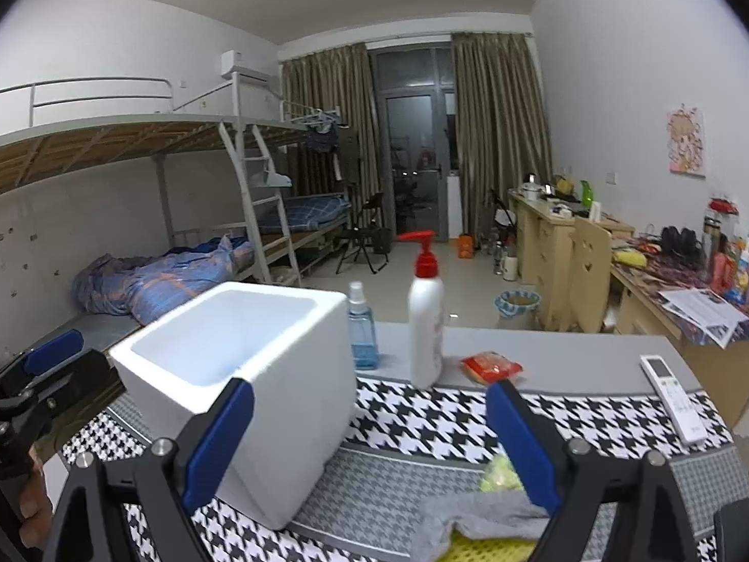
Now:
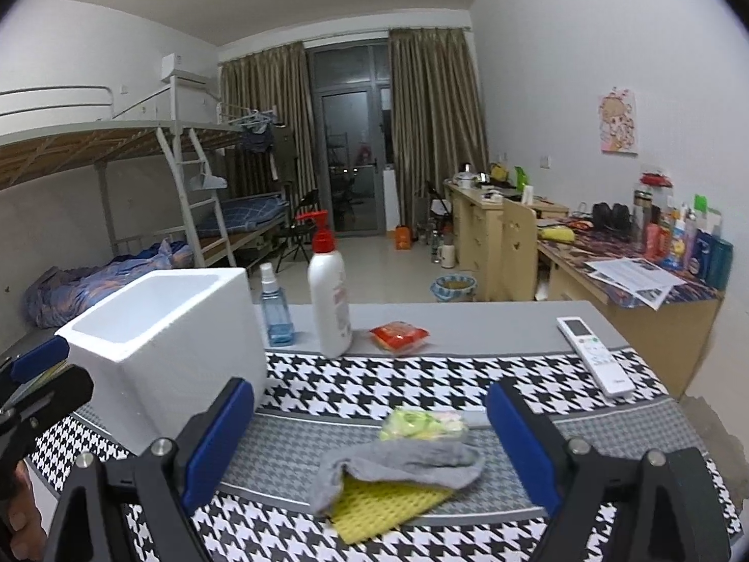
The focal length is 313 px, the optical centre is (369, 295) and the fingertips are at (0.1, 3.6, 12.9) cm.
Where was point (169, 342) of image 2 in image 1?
[265, 386]
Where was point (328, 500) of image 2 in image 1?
[434, 559]
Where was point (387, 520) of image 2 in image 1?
out of view
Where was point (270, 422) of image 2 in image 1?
[357, 459]
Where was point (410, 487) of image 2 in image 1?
[512, 541]
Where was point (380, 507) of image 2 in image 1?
[481, 560]
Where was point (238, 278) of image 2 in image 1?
[339, 307]
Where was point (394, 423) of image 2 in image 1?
[498, 472]
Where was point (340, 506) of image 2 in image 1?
[442, 561]
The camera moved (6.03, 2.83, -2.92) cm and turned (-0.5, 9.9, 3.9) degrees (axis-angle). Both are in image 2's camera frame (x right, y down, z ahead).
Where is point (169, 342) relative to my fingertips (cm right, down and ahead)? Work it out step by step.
Match in image 1: (265, 386)
Lens distortion: significant, but it mostly cancels in the depth
Without the rotation = (265, 386) rotated by (0.5, -9.9, -3.9) degrees = (208, 399)
Disparity in y = 399 - 342 = 57 px
Pixels from centre = 399 - 295 = 104 px
Depth = (focal length × move down - pixels from centre × move ahead) / disparity = (313 × 2.83 - 104 × (-2.92)) / 57 = (885.79 - (-303.68)) / 57 = 1189.47 / 57 = 20.9 cm
Right of the camera ≈ -15.8 cm
Down from the camera ≈ 3.7 cm
From the fingertips = (right, down, depth) - fingertips = (-15.8, 3.7, 20.9) - (0.1, 3.6, 12.9) = (-15.9, 0.1, 8.0) cm
Between the fingers? no
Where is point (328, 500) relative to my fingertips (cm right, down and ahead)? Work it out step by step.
Match in image 1: (434, 559)
Lens distortion: too large to triangulate
Depth ≈ 19.5 cm
Right of the camera ≈ -3.1 cm
Down from the camera ≈ 15.2 cm
From the fingertips = (right, down, depth) - fingertips = (-3.1, 15.2, 19.5) - (0.1, 3.6, 12.9) = (-3.2, 11.6, 6.6) cm
Between the fingers? no
